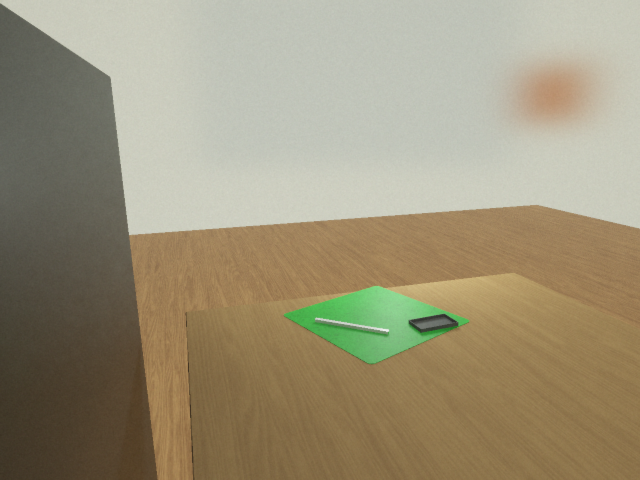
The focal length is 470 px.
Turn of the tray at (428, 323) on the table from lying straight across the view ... 21°
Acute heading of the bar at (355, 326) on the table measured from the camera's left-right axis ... 24°
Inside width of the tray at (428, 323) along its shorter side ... 5.4 centimetres
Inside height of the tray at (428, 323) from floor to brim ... 0.8 centimetres
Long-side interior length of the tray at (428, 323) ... 10.3 centimetres
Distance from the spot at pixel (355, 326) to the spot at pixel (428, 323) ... 18.5 centimetres
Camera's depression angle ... 14°
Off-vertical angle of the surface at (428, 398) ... 90°
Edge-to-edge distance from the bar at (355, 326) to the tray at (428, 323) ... 7.0 centimetres
